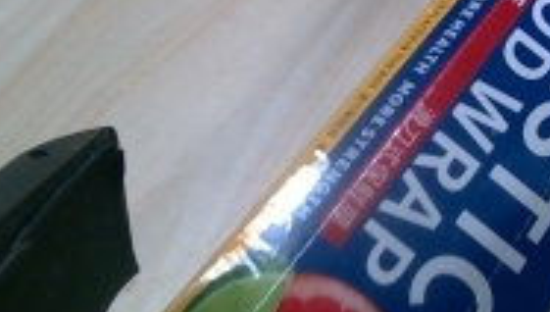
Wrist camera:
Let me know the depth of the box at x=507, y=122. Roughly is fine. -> 11 cm
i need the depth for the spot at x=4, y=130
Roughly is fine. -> 17 cm
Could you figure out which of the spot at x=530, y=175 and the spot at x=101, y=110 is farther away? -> the spot at x=101, y=110
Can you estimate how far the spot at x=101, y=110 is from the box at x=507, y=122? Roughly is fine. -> 11 cm
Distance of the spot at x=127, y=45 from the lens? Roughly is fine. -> 18 cm
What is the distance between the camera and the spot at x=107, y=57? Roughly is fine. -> 18 cm
